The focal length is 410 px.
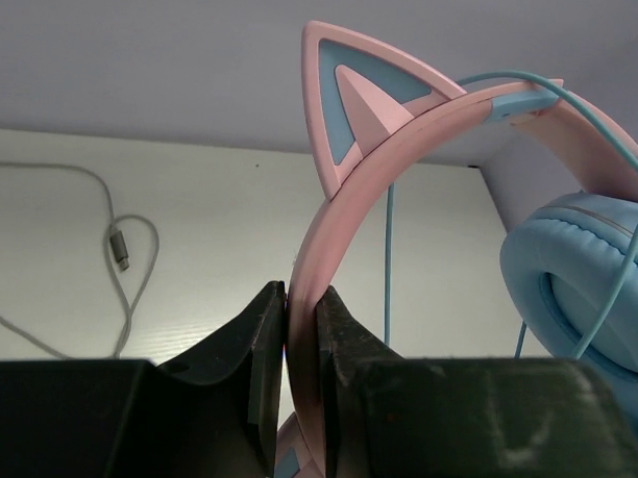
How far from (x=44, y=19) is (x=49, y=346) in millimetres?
321

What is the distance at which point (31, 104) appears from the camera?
0.472 meters

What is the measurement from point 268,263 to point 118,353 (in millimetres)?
209

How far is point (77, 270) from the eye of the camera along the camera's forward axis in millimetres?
449

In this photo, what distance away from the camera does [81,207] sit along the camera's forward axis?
482 mm

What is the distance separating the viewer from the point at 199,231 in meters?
0.529

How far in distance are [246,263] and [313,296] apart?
42.2cm

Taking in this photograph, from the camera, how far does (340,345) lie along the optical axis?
3.44 inches

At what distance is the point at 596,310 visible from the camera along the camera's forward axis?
12.7 cm

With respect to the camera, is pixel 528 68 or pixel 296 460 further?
pixel 528 68

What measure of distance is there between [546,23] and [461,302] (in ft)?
1.347

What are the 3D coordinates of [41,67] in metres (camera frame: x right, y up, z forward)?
(-0.298, 0.184, 0.434)

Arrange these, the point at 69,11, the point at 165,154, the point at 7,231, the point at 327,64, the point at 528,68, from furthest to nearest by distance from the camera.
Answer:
the point at 528,68
the point at 165,154
the point at 7,231
the point at 69,11
the point at 327,64

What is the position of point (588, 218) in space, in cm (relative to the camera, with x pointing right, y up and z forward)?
(8.4, 0.6, 12.7)

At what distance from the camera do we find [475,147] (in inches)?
30.73

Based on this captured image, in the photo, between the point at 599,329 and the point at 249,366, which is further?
the point at 599,329

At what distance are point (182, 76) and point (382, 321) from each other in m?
0.411

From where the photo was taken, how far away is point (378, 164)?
0.121m

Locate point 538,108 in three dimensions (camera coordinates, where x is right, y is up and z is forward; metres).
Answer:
(0.070, 0.041, 0.130)

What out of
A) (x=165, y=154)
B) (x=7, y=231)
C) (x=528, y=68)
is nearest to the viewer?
(x=7, y=231)

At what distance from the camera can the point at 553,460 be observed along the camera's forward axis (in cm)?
2.9

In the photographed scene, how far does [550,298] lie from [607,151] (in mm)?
53

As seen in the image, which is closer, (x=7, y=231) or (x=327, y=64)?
(x=327, y=64)
